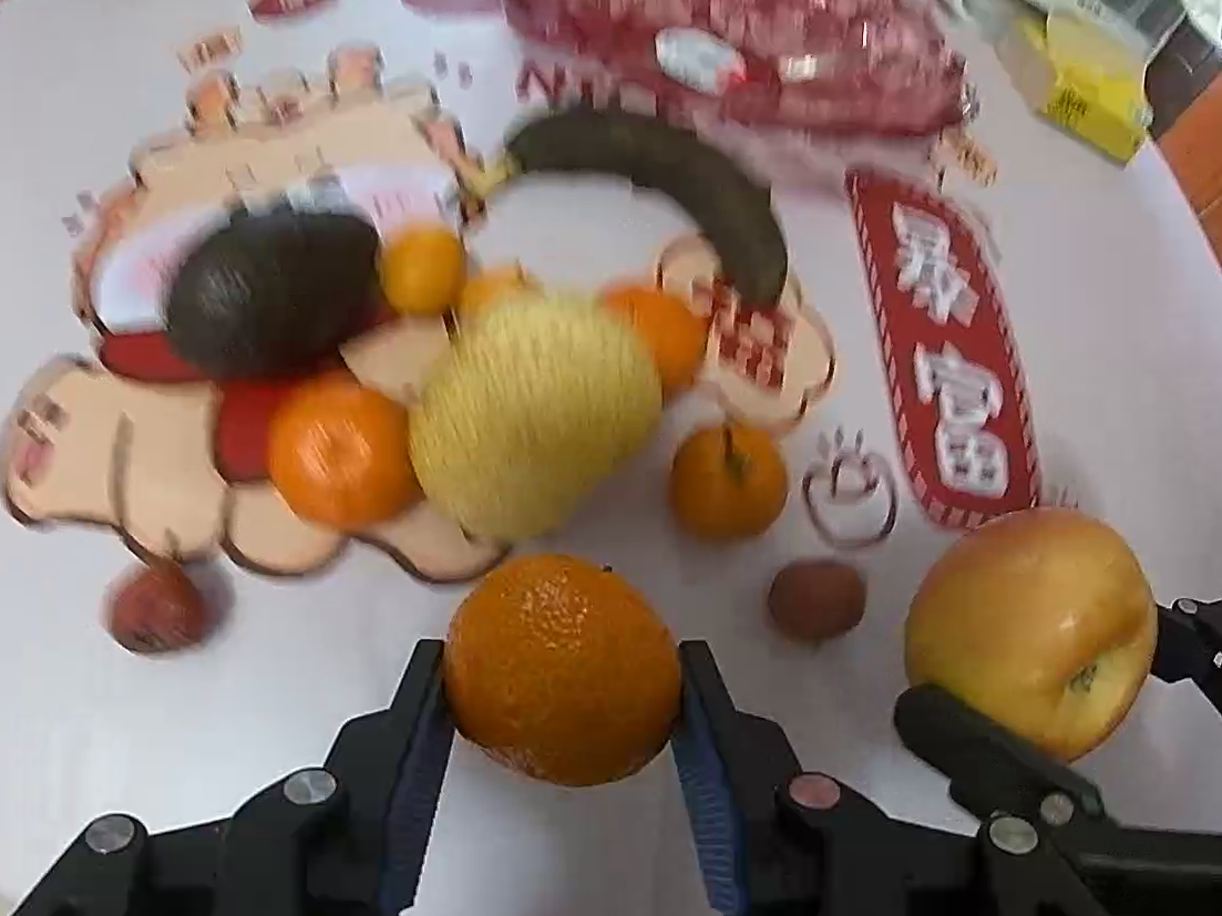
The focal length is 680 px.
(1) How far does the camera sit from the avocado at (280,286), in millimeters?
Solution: 193 millimeters
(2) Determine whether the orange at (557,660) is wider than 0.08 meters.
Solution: no
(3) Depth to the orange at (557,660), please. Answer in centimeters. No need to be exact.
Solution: 10 centimeters
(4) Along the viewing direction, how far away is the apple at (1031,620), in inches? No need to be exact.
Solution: 4 inches
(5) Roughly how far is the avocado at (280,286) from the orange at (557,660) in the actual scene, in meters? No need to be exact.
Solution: 0.16 meters
